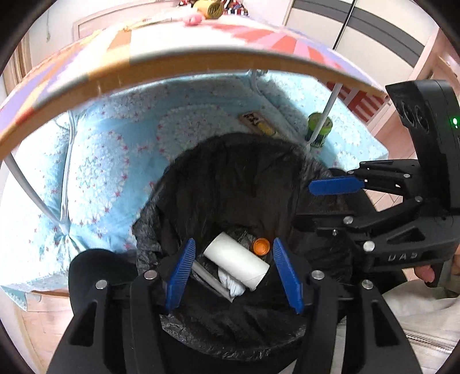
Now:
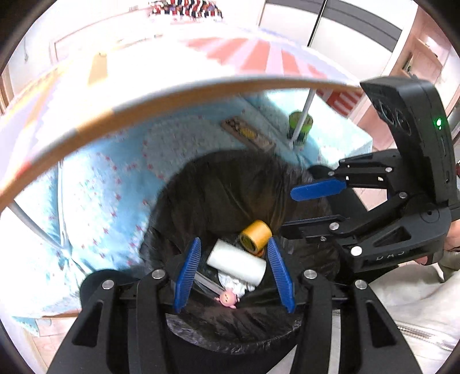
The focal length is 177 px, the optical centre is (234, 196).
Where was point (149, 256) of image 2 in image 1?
[145, 234]
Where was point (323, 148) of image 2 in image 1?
[340, 154]
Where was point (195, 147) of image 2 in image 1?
[210, 134]
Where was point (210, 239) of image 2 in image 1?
[214, 231]
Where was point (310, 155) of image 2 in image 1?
[327, 159]
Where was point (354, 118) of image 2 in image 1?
[373, 128]
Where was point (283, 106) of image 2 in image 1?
[303, 107]
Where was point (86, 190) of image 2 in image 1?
[93, 167]
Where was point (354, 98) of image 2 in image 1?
[375, 104]
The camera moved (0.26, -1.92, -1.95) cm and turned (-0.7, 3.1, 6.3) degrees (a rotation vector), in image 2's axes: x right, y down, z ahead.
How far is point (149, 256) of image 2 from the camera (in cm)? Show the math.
Same point in image 1: (145, 234)
Lens distortion: too large to triangulate
Depth ~ 14.6 cm
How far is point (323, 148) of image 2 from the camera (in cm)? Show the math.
Same point in image 1: (340, 154)
Lens distortion: too large to triangulate
Depth ~ 53.2 cm
